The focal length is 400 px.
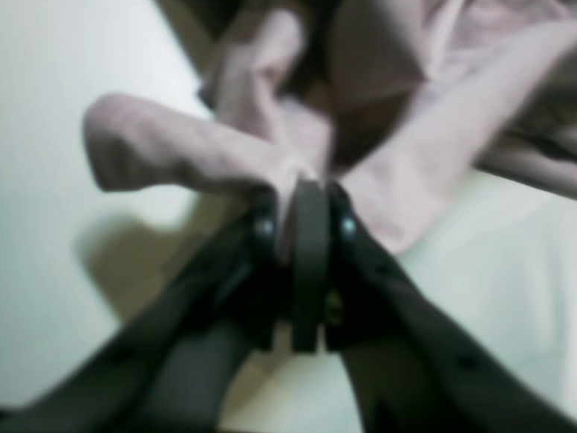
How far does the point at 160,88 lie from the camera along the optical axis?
0.656 ft

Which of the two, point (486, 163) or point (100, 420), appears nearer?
point (100, 420)

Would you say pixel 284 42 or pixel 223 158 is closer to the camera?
pixel 223 158

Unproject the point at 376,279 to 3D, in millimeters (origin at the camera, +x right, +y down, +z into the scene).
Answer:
(18, 13, 81)

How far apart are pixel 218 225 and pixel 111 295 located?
0.191 feet

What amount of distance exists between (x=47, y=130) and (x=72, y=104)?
16mm

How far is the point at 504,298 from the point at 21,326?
0.824 ft

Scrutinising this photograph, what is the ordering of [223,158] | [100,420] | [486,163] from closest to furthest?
[100,420]
[223,158]
[486,163]

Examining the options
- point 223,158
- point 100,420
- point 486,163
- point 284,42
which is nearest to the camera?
point 100,420

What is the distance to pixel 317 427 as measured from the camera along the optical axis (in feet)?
0.655

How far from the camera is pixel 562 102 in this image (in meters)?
0.235

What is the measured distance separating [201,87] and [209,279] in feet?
0.476

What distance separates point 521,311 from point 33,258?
262 millimetres

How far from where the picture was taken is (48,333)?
0.577 feet

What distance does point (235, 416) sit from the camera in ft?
0.624

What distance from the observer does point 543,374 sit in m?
0.234

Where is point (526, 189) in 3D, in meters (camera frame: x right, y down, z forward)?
(0.147, -0.016, 0.248)

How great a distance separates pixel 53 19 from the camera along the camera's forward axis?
191 mm

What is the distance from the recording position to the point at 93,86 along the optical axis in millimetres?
192

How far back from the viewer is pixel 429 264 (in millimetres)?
225

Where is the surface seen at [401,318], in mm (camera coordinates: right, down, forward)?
(20, 18, 70)

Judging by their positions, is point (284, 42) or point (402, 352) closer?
point (402, 352)

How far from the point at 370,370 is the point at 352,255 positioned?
0.97 inches
